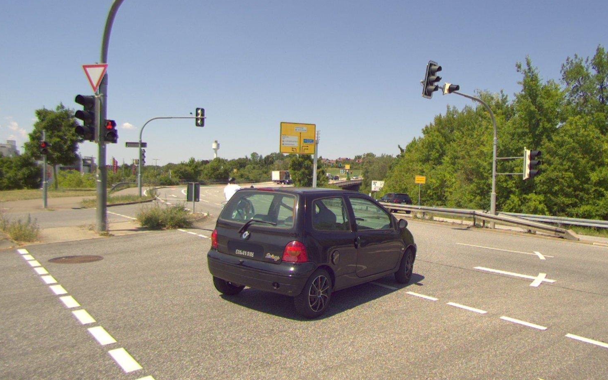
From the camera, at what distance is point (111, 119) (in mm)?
11221

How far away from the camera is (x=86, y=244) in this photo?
894 cm

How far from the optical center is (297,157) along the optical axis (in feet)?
196

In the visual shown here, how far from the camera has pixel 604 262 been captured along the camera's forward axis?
874cm

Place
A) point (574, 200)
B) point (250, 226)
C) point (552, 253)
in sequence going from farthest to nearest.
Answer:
1. point (574, 200)
2. point (552, 253)
3. point (250, 226)

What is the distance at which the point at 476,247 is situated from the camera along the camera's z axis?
10.4 meters

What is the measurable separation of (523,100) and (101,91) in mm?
23069

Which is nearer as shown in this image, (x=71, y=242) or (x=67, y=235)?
(x=71, y=242)

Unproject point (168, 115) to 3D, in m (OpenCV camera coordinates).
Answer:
(-10.03, -5.32, 30.80)

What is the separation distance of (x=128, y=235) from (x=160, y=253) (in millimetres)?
2634

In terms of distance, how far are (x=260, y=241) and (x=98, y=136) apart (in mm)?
8890

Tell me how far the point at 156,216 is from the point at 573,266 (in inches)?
422

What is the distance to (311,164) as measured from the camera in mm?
58858

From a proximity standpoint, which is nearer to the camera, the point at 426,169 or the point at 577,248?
the point at 577,248

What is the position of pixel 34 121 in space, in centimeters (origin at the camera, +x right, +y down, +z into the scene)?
(-2493, -610, 3931)

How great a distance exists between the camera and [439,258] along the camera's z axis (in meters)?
8.36

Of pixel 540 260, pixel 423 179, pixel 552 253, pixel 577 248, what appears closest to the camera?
pixel 540 260

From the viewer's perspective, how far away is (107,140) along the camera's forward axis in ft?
37.2

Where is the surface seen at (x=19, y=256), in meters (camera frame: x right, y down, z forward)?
(-4.85, 1.10, 7.25)

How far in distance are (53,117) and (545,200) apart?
4105 centimetres

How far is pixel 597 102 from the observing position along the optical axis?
83.7 feet

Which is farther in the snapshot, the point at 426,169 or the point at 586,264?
the point at 426,169

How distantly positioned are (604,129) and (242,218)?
90.4 ft
